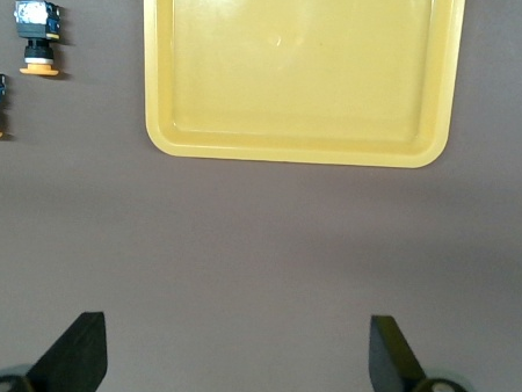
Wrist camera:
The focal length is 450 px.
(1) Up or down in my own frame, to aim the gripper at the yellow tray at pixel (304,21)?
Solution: Up.
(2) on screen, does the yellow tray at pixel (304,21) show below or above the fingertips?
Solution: Above.
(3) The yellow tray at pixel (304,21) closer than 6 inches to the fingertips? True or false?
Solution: False.
